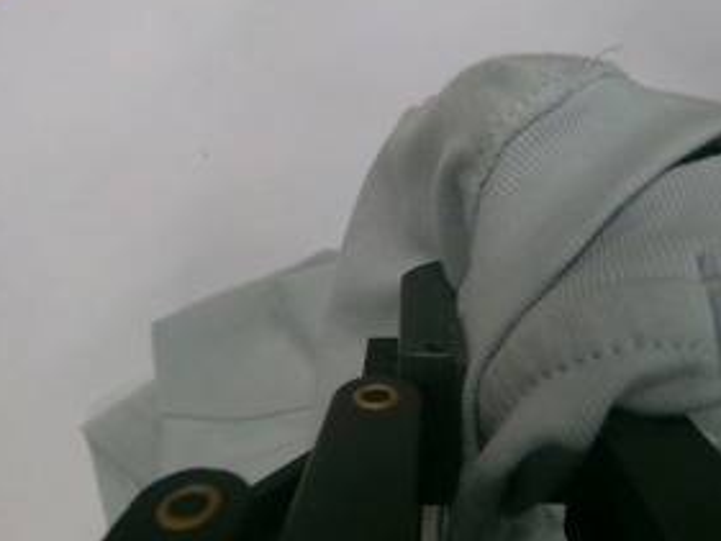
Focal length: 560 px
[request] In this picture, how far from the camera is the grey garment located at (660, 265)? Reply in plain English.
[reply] Estimated at 2.8 in.
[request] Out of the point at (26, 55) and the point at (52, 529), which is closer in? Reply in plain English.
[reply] The point at (52, 529) is closer.
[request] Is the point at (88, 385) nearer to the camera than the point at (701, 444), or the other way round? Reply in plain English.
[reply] Going with the point at (701, 444).
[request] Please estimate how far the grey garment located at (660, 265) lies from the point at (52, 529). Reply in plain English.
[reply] Approximately 9.1 in.
